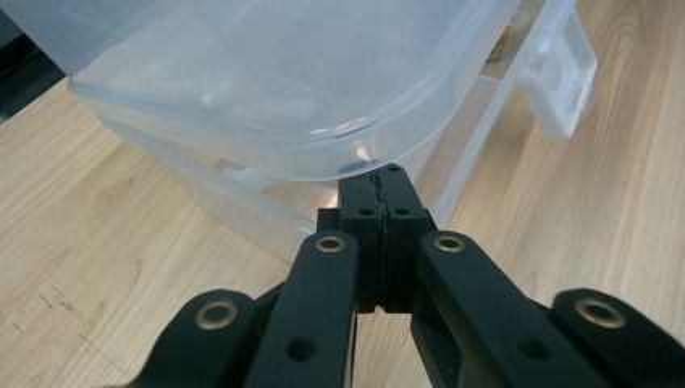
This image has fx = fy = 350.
distance from camera to the spot at x=226, y=261? Round it. Reply in plain English.
=> That's 9 in.
Going by depth from the camera, is the spot at x=449, y=125 the nearer one relative to the spot at x=651, y=235? Answer yes or no.
=> No
Which one is closer up, the spot at x=477, y=261 or the spot at x=575, y=104? Reply in plain English.
=> the spot at x=477, y=261
Quick one: depth of the spot at x=88, y=134? Round it. Reply in plain English.
=> I'd estimate 12 in.
Say the depth of the spot at x=672, y=204. Round it. Reply in plain English.
=> The spot at x=672, y=204 sits about 8 in away.
How far is the spot at x=575, y=104 away from the spot at x=651, y=235? Round it. Reply in plain English.
=> My estimate is 4 in.
